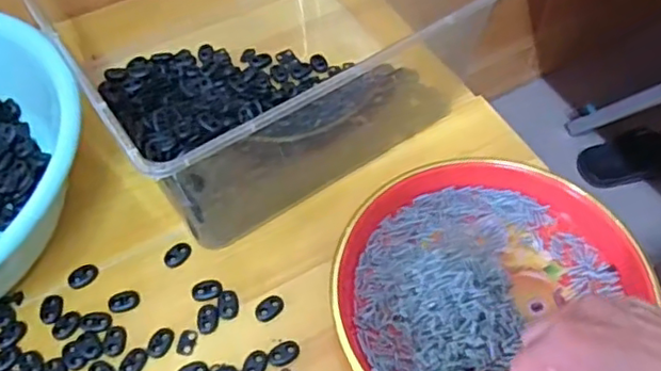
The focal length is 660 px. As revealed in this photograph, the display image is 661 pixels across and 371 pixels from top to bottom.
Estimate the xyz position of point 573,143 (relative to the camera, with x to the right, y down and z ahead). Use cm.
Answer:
(41.5, -7.2, 112.6)

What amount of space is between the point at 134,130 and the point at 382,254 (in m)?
0.212

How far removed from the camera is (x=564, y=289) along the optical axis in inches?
18.76

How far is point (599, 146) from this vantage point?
3.643 feet

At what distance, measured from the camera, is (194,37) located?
2.038 ft

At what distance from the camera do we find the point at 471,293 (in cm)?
46.0

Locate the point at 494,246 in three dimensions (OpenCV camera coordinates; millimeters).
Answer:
(124, 46, 498)

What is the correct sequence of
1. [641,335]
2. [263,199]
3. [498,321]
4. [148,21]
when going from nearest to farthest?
[641,335]
[498,321]
[263,199]
[148,21]

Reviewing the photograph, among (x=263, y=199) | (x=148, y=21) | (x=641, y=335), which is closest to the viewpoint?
(x=641, y=335)

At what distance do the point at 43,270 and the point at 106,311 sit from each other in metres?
0.060

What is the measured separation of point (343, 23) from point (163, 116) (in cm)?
20.6

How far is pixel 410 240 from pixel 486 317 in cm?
8.0

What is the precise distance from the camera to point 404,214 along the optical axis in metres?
0.508

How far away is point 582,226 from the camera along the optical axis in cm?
49.4

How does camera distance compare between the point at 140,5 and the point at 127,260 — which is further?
the point at 140,5

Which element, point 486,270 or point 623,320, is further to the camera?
point 486,270

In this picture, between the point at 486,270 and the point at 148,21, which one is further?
the point at 148,21

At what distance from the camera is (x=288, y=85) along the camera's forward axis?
0.575 metres

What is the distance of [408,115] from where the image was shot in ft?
1.865

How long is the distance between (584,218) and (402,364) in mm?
179

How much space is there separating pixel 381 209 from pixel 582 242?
152 millimetres

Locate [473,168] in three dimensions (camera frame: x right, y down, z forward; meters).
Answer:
(0.114, -0.013, 0.523)

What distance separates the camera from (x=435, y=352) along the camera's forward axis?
0.441 meters
